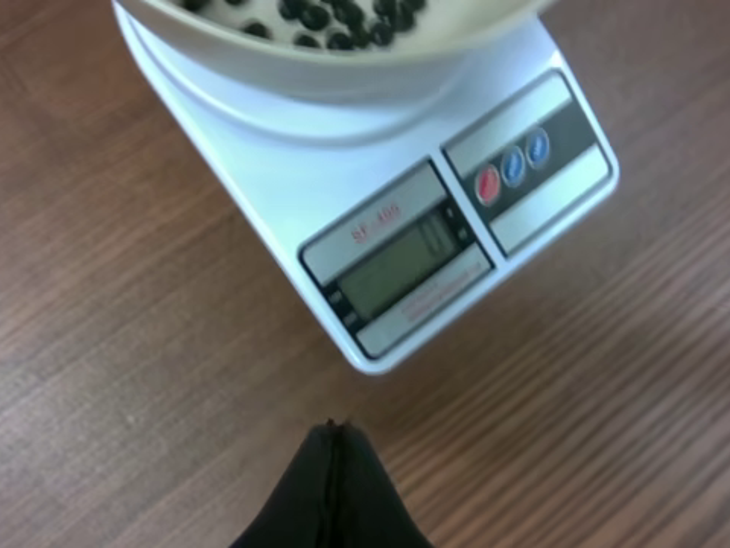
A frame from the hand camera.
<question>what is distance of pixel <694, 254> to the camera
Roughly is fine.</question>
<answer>256 mm</answer>
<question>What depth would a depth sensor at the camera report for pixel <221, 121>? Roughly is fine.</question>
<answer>180 mm</answer>
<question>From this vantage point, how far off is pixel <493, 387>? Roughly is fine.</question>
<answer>229 mm</answer>
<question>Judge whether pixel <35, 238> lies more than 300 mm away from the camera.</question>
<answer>no</answer>
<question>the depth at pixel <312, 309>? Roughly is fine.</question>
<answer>194 mm</answer>
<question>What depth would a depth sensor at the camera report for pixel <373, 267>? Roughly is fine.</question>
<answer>197 mm</answer>
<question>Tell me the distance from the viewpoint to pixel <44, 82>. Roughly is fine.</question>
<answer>191 mm</answer>
